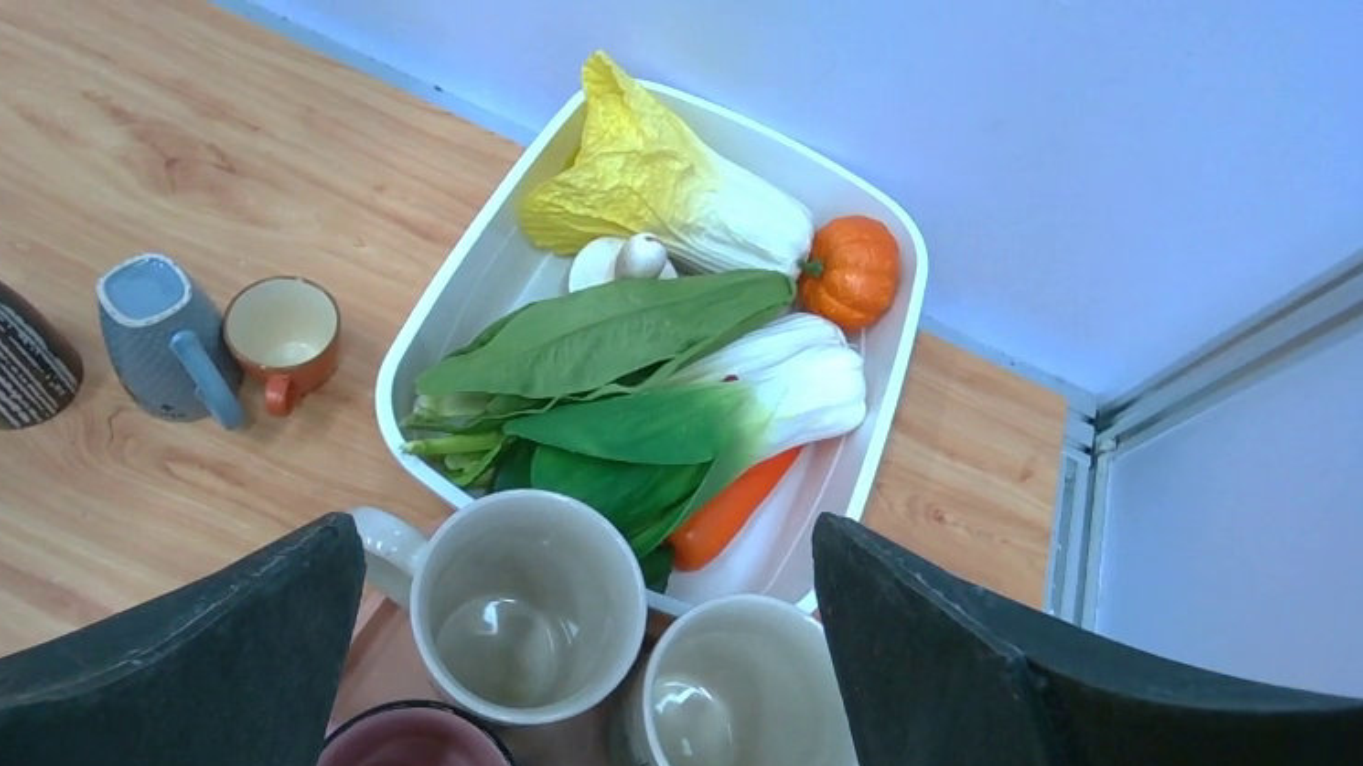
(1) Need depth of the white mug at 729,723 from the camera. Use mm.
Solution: 424 millimeters.
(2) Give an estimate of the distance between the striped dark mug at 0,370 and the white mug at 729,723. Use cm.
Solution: 43.1 centimeters.
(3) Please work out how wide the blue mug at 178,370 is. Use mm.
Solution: 59 millimeters.
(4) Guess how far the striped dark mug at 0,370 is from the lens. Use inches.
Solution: 16.2 inches.
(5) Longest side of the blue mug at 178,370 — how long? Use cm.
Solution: 9.9 centimeters.
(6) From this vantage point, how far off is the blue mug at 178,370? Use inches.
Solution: 16.9 inches.
